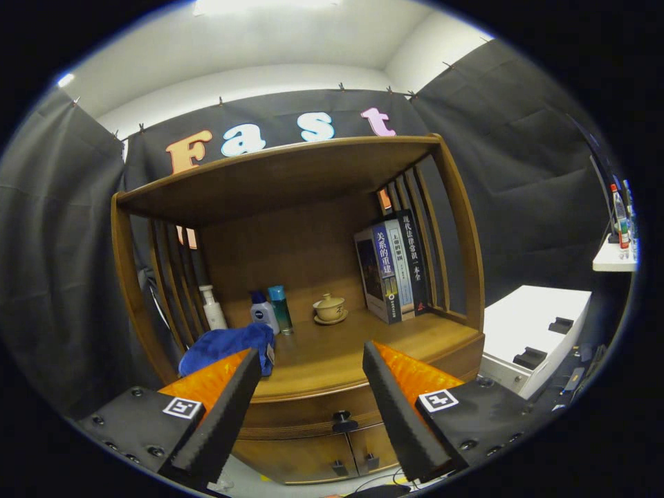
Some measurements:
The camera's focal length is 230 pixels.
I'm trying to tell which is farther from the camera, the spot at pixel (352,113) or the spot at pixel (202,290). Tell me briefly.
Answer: The spot at pixel (352,113) is the farther one.
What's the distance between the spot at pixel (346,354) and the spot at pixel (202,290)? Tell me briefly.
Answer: Somewhere around 15.5 inches.
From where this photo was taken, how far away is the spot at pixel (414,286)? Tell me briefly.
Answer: Around 19.7 inches.
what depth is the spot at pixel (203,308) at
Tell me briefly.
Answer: Maybe 19.7 inches.
